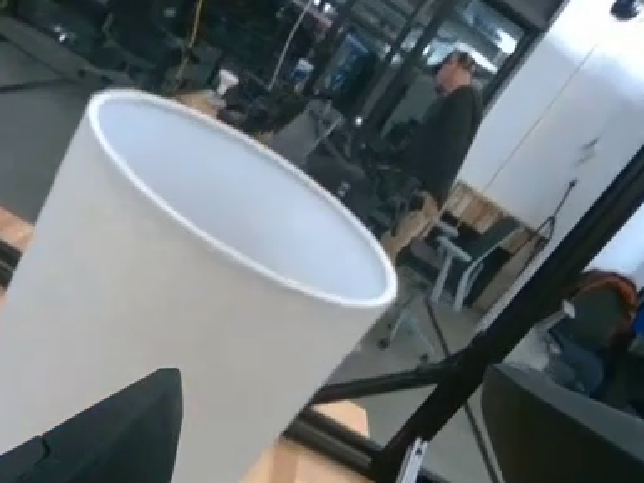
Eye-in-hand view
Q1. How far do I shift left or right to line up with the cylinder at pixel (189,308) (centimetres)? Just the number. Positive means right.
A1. -4.6

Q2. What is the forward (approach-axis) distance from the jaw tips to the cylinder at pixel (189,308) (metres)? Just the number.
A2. 0.079

